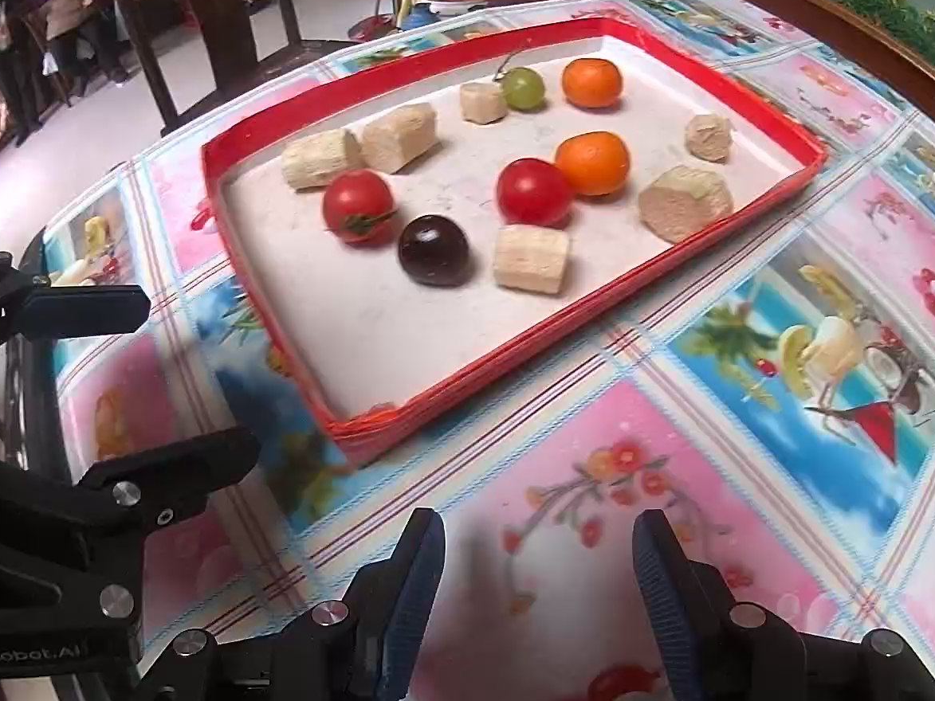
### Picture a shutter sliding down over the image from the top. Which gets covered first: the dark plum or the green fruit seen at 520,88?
The green fruit.

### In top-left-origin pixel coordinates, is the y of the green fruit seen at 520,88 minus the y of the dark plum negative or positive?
Negative.

